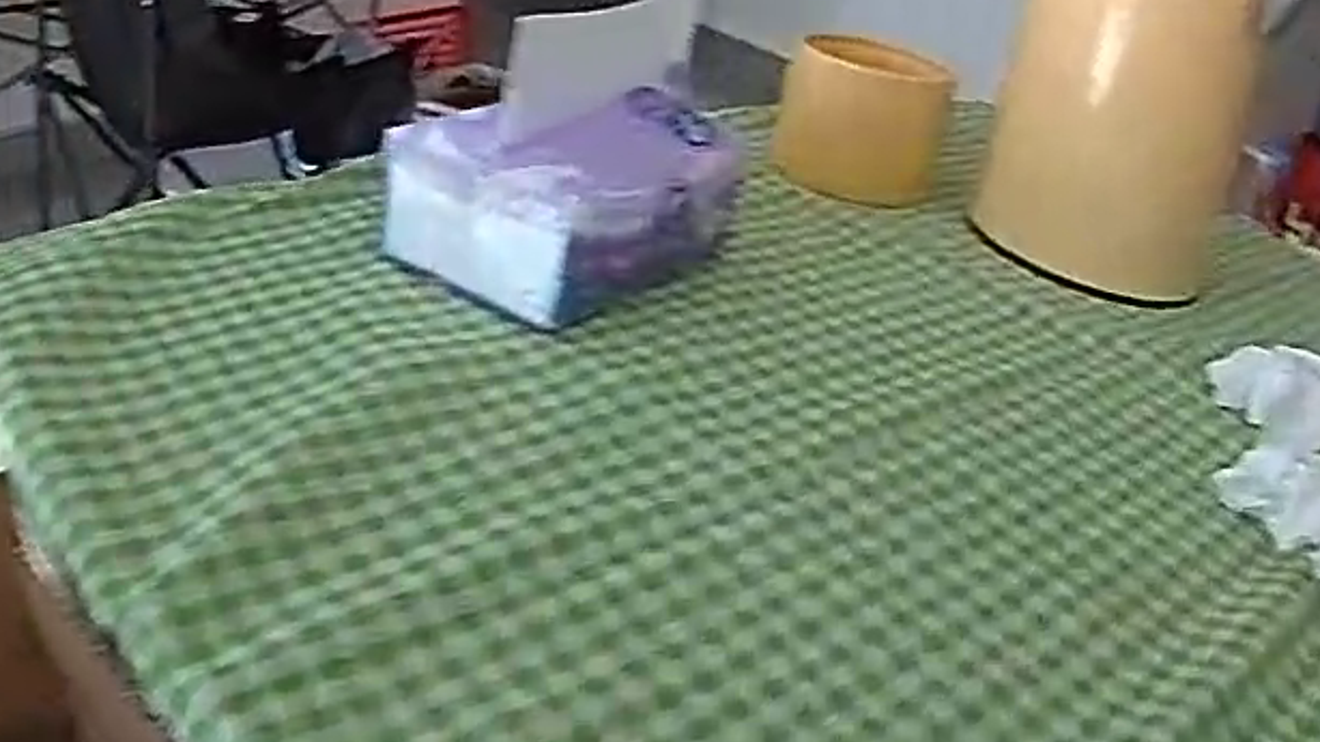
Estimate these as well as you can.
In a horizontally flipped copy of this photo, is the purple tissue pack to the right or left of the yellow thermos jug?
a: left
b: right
b
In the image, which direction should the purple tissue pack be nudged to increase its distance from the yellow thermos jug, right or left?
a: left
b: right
a
